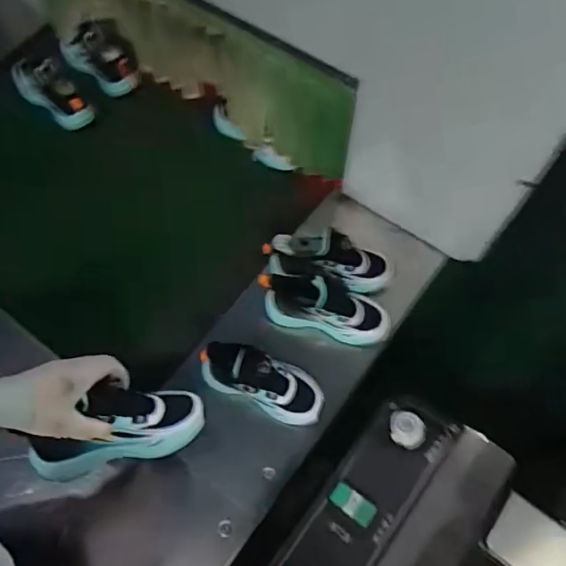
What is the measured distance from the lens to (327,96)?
0.740 metres

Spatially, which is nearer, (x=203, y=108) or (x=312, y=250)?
(x=312, y=250)

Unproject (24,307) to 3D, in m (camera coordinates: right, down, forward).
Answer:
(-0.546, 0.052, 1.084)

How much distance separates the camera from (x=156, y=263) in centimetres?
105.5

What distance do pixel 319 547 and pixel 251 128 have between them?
0.712 m

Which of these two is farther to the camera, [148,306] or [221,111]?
[148,306]

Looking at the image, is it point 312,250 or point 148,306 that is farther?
point 148,306

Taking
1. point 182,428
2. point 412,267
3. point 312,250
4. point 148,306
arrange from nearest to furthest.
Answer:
point 182,428 → point 312,250 → point 412,267 → point 148,306

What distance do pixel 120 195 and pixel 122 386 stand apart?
46.1 centimetres

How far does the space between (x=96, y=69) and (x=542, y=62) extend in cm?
82.6

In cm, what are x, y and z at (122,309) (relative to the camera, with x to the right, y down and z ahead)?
(-34.5, 5.7, 110.4)

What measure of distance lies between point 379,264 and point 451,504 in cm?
39.4

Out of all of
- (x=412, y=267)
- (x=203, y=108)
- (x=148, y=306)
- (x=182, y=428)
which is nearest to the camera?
(x=182, y=428)

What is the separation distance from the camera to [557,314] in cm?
101.5

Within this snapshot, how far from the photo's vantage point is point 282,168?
947mm

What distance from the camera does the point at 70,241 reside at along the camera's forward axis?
103.0 centimetres

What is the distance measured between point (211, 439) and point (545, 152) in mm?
665

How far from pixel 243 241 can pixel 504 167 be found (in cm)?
48.4

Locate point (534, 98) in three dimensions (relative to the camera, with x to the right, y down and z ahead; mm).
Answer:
(335, -246, 685)

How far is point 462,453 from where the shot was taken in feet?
1.910

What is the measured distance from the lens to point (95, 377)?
577mm

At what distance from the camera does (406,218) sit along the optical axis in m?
0.935

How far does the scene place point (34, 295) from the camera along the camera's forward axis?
1078 millimetres
